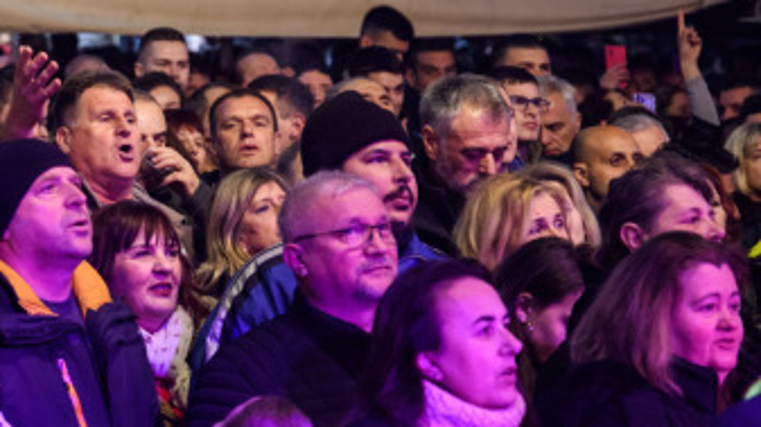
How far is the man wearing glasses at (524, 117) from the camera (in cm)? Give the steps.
Edge pixels: (512, 66), (532, 162)
Real span ≈ 39.0 cm
Span in pixels = √((532 − 512)² + (162 − 66)²) = 98 px
Focal length ≈ 2240 px
Depth = focal length × real span / span in pixels = 2240 × 39.0 / 98 = 891.4 cm
